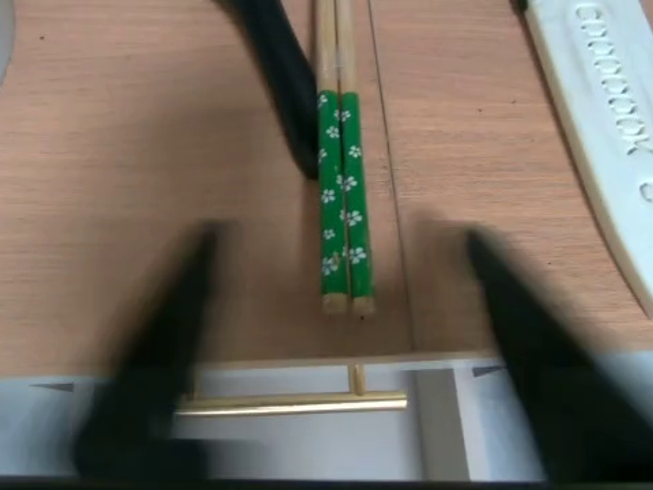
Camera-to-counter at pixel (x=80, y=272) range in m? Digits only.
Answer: 0.145
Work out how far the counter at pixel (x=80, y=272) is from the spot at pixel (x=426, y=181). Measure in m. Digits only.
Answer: 0.126
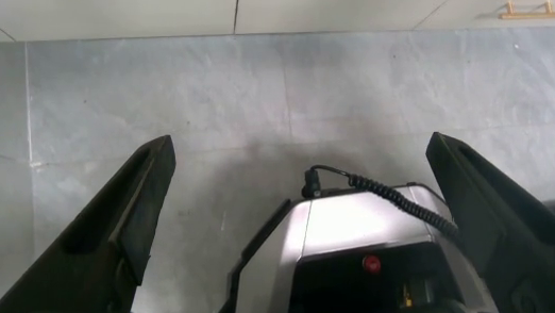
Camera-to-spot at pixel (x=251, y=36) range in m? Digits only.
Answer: 0.823
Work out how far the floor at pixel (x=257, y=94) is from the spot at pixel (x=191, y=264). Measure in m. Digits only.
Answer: 0.407
